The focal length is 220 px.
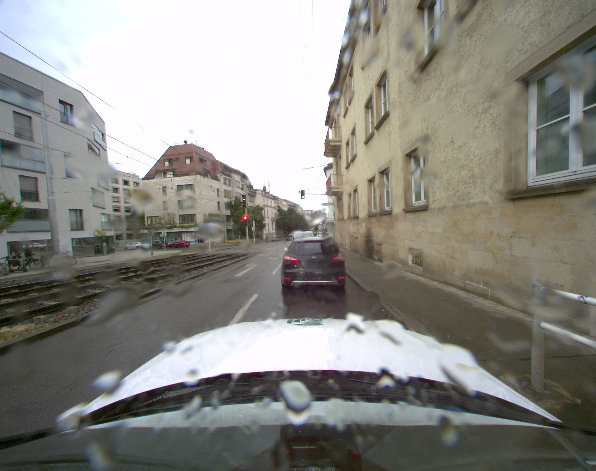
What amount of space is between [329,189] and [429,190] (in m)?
13.9

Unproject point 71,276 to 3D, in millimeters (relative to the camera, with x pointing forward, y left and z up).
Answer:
(10761, 11152, -1991)

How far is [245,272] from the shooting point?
9.28 meters

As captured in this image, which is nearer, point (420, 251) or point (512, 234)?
point (512, 234)

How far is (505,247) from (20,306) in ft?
36.5

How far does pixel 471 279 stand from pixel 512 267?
1.03 meters

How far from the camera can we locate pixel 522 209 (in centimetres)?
351

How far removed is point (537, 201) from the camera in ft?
10.8

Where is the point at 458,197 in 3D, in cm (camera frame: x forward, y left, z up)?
(494, -346, 81)

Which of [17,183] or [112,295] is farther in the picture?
[17,183]

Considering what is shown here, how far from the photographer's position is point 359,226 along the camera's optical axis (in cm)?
1377

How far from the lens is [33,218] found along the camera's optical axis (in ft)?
77.1

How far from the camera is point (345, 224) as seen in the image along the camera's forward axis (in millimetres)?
18472

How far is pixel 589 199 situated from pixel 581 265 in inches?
32.3

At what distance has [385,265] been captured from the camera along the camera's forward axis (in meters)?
9.02

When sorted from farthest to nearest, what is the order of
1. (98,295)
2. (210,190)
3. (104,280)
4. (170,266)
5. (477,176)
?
(210,190) > (170,266) > (104,280) > (98,295) > (477,176)

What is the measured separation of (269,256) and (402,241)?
1074 cm

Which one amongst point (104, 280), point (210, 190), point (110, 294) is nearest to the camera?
point (110, 294)

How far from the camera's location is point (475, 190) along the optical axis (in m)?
4.45

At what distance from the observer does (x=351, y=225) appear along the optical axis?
16358mm

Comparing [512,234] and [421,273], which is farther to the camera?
[421,273]

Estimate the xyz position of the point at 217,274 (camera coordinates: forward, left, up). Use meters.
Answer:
(9.09, 3.44, -1.63)

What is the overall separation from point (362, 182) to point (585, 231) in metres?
10.4
